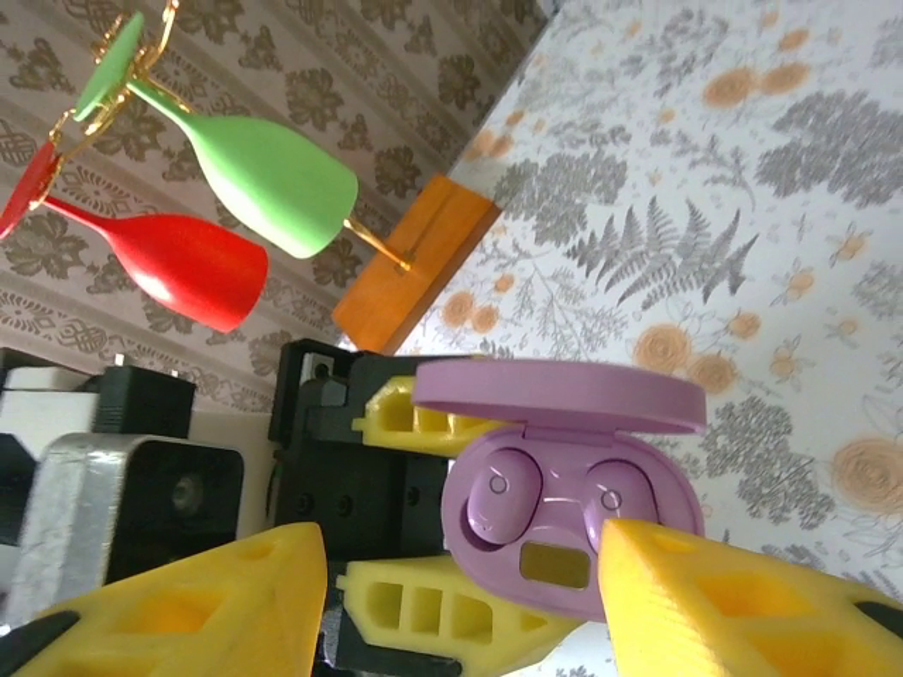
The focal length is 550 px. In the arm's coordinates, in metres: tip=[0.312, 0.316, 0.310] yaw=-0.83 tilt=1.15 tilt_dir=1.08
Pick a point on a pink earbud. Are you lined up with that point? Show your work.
Pink earbud: at (505, 490)
Spot straight below the gripper: (565, 579)
Gap right in the picture ≈ -0.006 m
Gap up in the picture ≈ 0.018 m
Picture right, in the arm's axes = (cos(yaw), sin(yaw)) = (cos(-0.83), sin(-0.83)) = (0.675, -0.738)
Picture up, in the arm's axes = (-sin(yaw), cos(yaw)) = (0.738, 0.675)
Move = gap right * picture right + gap up * picture up = -0.006 * (0.675, -0.738) + 0.018 * (0.738, 0.675) = (0.009, 0.017) m
Target = tip + move = (0.312, 0.316) + (0.009, 0.017) = (0.321, 0.333) m
Length of the move = sqrt(0.009^2 + 0.017^2) = 0.019 m
Lined up (within 0.02 m)? 0.019 < 0.02, so yes
